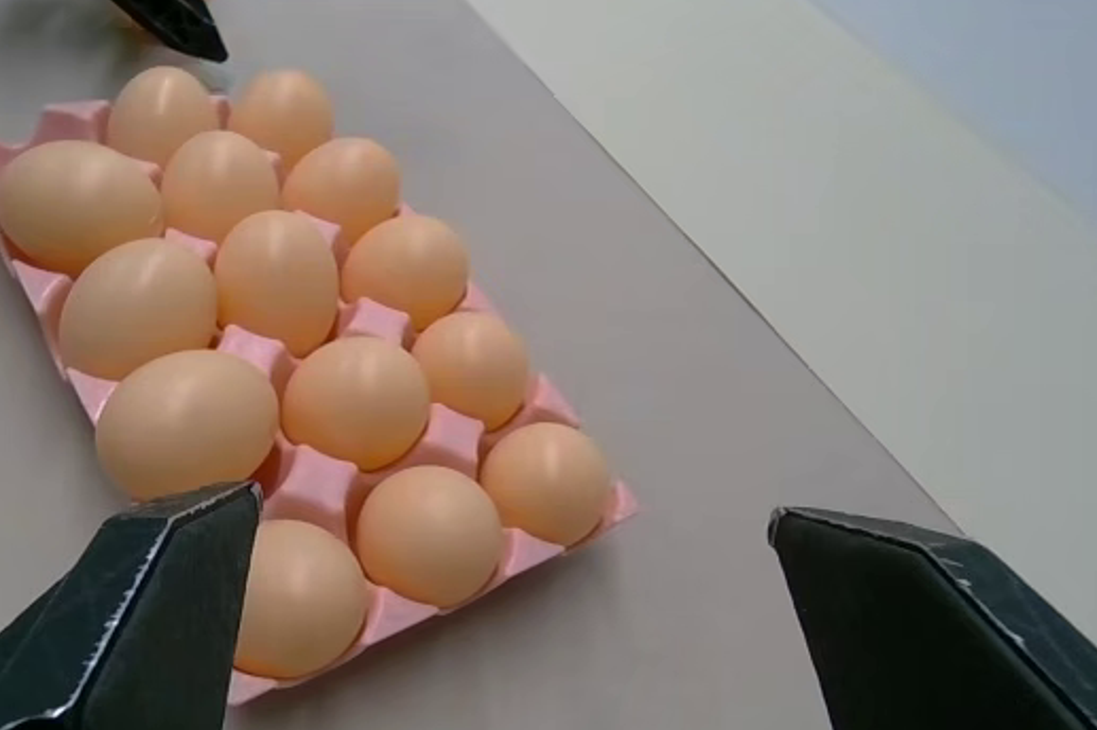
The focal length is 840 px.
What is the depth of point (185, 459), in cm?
20.7
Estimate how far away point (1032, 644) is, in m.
0.063
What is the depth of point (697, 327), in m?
0.380
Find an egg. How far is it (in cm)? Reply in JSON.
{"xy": [189, 421], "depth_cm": 20.8}
